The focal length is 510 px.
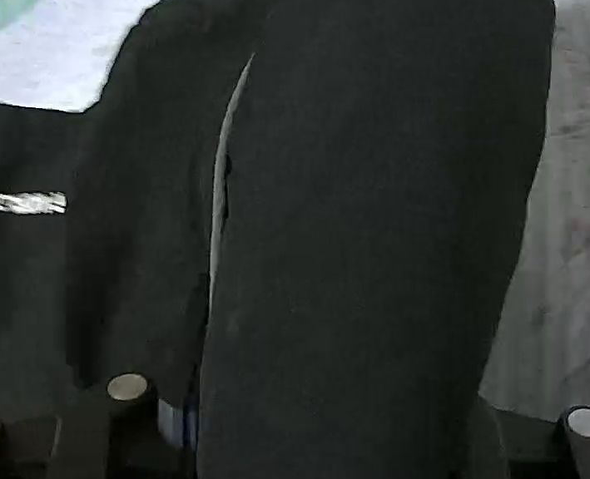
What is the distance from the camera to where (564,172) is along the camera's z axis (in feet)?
0.623

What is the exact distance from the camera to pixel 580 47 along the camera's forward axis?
20.0cm

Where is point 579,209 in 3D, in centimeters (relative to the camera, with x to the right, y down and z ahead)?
(11.3, -0.8, 18.1)

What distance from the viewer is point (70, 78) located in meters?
0.623

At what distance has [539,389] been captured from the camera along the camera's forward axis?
0.166 m

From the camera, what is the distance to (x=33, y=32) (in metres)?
0.828

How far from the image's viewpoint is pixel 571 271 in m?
0.175

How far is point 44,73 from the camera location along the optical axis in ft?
2.305

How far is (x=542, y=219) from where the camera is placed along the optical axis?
191mm

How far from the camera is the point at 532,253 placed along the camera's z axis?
0.188m
